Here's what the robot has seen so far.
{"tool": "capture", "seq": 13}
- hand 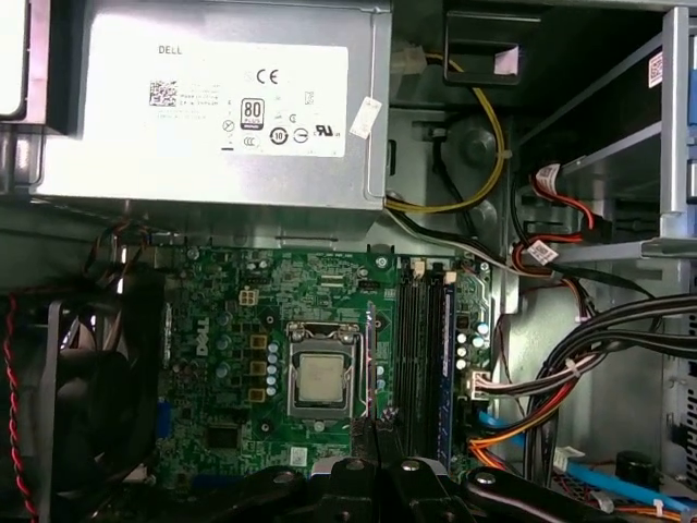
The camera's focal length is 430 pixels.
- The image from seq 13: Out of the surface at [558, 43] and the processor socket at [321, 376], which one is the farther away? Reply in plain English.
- The more distant is the processor socket at [321, 376].
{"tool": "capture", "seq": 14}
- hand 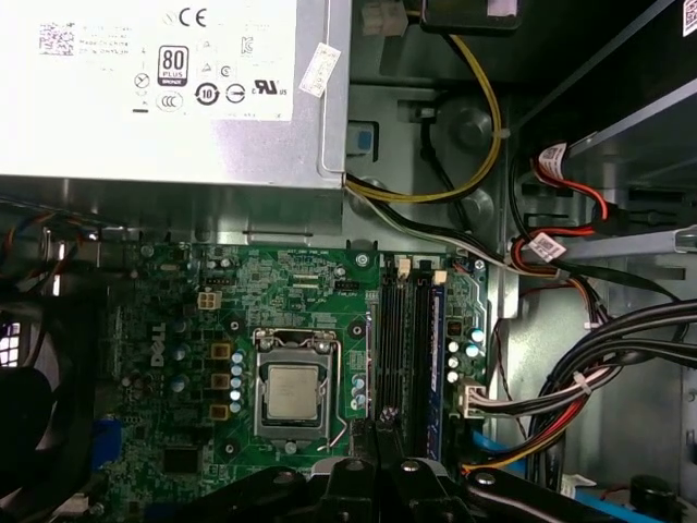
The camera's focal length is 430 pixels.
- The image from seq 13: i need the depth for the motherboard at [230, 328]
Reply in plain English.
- 30.1 centimeters or so.
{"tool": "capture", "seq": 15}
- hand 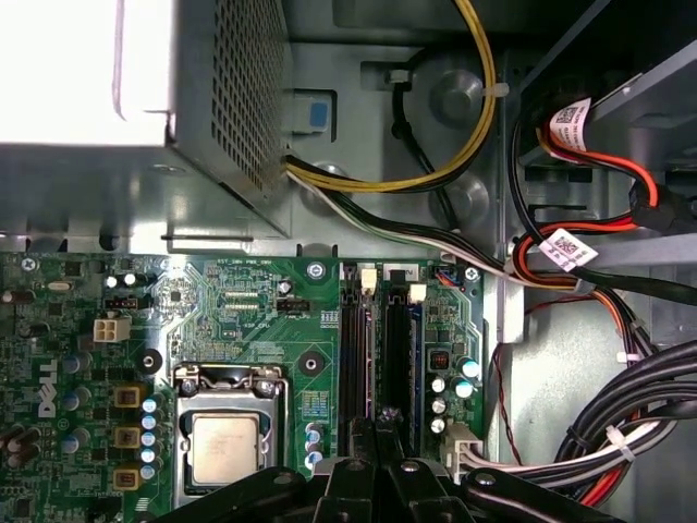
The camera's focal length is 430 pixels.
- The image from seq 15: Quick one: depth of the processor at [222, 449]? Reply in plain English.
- 19.3 centimeters or so.
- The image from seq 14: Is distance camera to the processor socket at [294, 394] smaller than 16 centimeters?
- No
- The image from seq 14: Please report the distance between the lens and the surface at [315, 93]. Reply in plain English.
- Looks like 12.5 centimeters.
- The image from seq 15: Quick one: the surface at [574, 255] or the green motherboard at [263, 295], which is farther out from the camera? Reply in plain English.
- Farther: the green motherboard at [263, 295]
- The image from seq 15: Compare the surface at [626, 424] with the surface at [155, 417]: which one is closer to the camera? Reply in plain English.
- Closer: the surface at [626, 424]
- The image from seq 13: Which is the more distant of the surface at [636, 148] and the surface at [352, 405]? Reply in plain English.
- The surface at [352, 405] is farther.
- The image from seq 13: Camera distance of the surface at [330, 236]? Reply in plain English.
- It's about 30.0 centimeters away.
